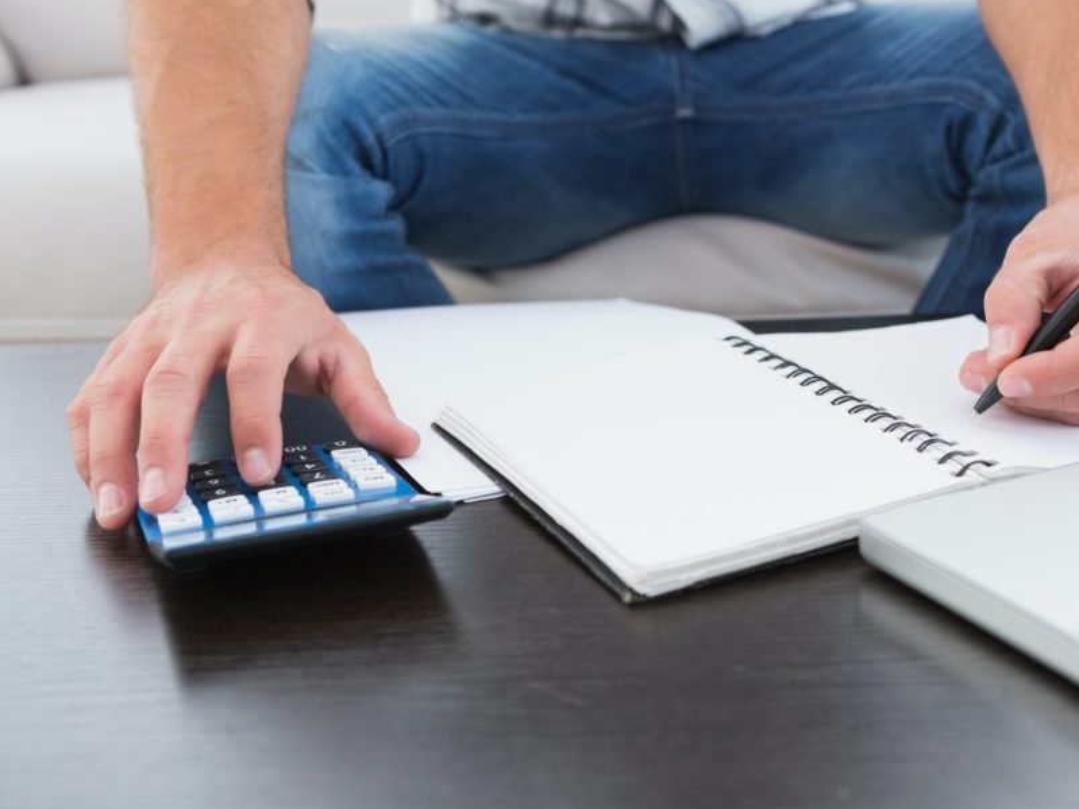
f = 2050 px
> Is the point at (513,278) at less than 70cm from the camera?
1) No
2) Yes
1)
> Could you estimate how far the calculator is from the camera?
1) 68.1cm
2) 35.7cm
3) 9.8cm
4) 18.7cm
1)
> In this picture, how far from the camera is the blue jeans at (661,147)?
1) 303.1cm
2) 194.3cm
3) 472.9cm
4) 124.6cm
4)
